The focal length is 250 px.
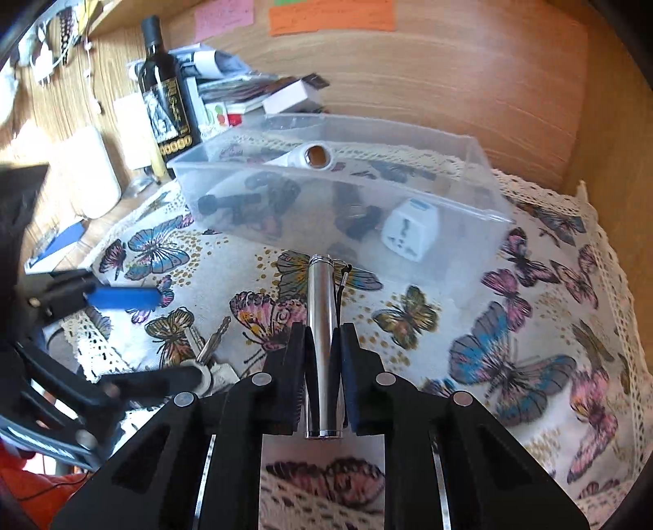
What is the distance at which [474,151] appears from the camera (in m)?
0.182

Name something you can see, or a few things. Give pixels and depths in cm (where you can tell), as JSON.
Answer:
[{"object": "wine bottle", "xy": [163, 94], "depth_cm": 23.2}, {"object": "white plug adapter", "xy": [410, 230], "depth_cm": 13.6}, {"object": "clear plastic bin", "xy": [482, 163]}, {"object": "butterfly cloth", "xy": [531, 326], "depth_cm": 13.3}, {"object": "white thermometer", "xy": [306, 157], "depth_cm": 24.5}, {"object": "silver metal cylinder", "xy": [321, 302], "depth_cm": 12.6}]

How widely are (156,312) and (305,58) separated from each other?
0.415 m

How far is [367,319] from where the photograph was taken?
0.152 m

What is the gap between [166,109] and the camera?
24.9 centimetres

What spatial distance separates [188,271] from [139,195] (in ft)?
0.895

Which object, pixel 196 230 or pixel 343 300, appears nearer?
pixel 343 300

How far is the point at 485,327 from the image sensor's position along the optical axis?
0.140 m

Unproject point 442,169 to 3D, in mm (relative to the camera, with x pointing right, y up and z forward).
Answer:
(159, 133, 284)

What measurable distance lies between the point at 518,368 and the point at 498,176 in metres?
0.259

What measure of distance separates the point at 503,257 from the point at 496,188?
0.088 meters

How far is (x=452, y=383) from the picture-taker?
119 millimetres

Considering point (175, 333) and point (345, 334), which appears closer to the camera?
point (345, 334)

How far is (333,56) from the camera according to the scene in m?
0.287

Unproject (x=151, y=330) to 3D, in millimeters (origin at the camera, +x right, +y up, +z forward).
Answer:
(-123, -43, 150)

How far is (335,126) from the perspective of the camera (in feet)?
0.871

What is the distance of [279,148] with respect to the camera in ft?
1.066

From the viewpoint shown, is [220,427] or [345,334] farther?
[345,334]
